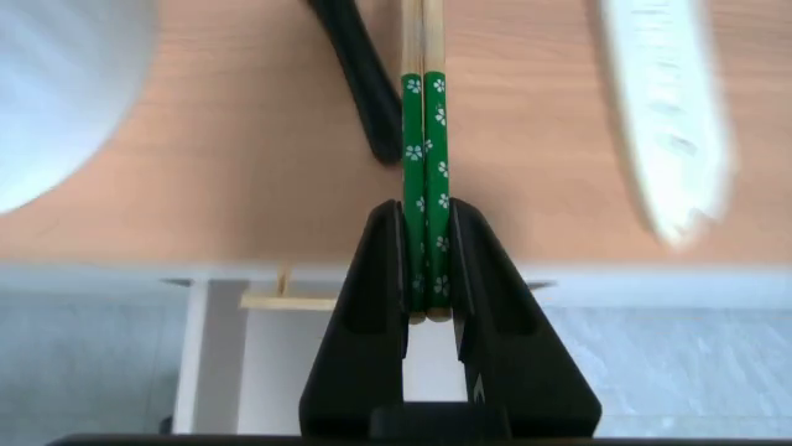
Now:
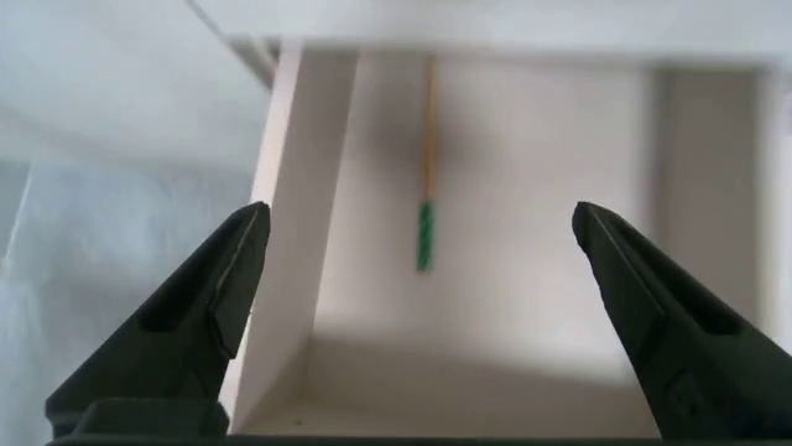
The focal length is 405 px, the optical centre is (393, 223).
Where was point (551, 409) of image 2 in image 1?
out of view
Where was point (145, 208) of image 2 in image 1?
[51, 331]
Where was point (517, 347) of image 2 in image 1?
out of view
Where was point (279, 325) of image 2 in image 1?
out of view
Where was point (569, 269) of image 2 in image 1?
[427, 385]
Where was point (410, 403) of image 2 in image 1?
out of view
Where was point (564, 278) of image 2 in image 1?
[424, 392]
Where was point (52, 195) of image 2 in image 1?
out of view
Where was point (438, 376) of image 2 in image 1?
out of view
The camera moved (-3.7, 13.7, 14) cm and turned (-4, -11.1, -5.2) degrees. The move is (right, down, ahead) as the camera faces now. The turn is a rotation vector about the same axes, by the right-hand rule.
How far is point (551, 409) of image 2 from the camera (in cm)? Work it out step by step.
Match in image 1: out of view, so can't triangulate
Depth ~ 36.3 cm
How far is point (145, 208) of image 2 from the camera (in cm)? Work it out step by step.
Match in image 1: (51, 331)
Lens distortion: small
Without the rotation = (51, 331) rotated by (4, 11.1, 5.2) degrees = (165, 266)
Disparity in y = 266 - 208 = 58 px
Pixels from centre = 266 - 223 = 43 px
Depth = (focal length * move down - pixels from centre * move ahead) / disparity = (405 * 13.7 - 43 * 14) / 58 = (5548.5 - 602) / 58 = 4946.5 / 58 = 85.3 cm
